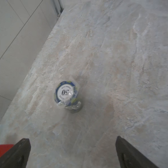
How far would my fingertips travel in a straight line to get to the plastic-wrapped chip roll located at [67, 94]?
6.1 centimetres
